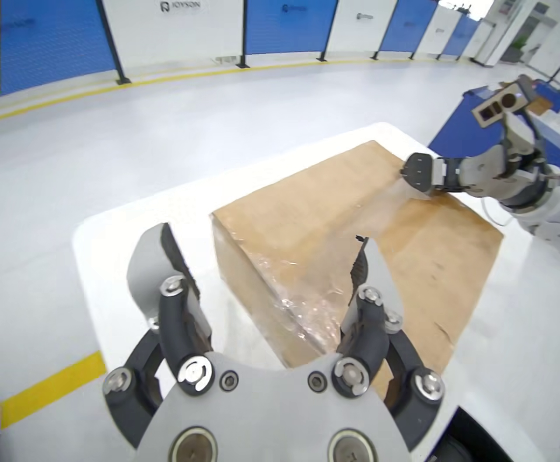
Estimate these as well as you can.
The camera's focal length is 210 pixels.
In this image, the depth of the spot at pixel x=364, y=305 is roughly 8.4 centimeters.
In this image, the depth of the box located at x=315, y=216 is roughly 22.9 centimeters.
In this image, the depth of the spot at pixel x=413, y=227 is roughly 24.4 centimeters.
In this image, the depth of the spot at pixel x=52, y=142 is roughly 142.3 centimeters.
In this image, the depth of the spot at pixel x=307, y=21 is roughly 259.9 centimeters.
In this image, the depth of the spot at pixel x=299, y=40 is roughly 275.0 centimeters.
